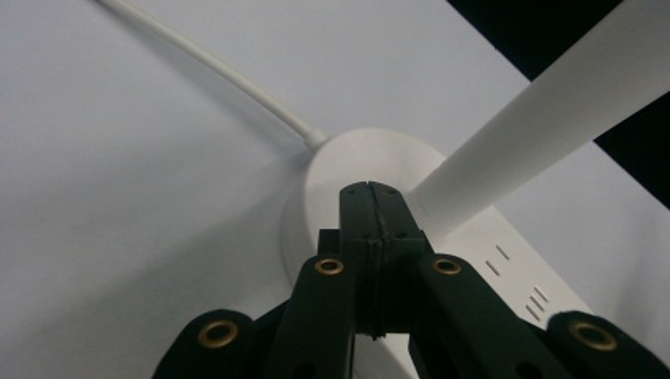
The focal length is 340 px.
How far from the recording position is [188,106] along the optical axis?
163mm

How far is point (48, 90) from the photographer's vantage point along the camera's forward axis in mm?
139

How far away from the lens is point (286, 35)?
226mm

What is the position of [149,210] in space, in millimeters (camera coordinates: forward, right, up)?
(130, -71, -8)

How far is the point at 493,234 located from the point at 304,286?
123 mm

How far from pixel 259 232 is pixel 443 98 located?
191mm

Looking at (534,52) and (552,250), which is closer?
(552,250)

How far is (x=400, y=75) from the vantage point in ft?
0.849

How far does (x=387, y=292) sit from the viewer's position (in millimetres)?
77

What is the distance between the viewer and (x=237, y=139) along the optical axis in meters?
0.164

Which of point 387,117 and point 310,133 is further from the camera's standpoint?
point 387,117

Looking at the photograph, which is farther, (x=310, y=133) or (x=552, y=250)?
(x=552, y=250)

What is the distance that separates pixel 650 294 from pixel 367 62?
26.2 cm

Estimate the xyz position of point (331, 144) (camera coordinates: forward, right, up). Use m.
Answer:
(0.146, -0.002, 0.019)

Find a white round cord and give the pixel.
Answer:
(214, 68)

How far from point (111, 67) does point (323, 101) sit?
0.108 metres

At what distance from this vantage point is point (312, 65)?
0.220 metres

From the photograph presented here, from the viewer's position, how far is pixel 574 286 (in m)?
0.213
